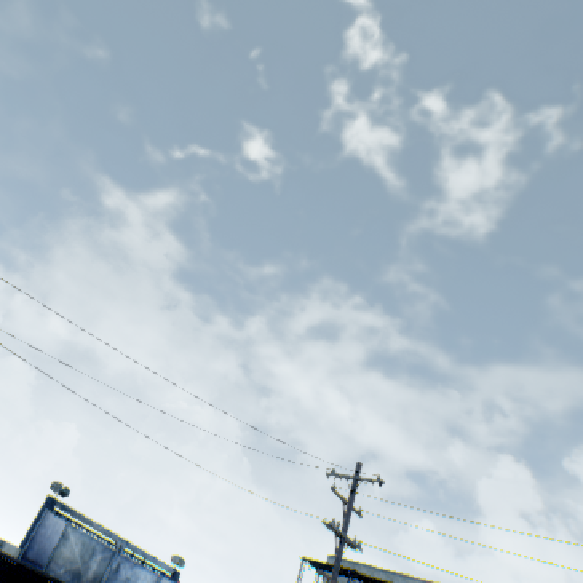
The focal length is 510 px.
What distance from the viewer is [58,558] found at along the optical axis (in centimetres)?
2855

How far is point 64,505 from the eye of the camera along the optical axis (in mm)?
29307

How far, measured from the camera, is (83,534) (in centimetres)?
2991

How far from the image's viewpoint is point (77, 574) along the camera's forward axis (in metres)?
29.4

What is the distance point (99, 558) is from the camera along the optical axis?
100ft
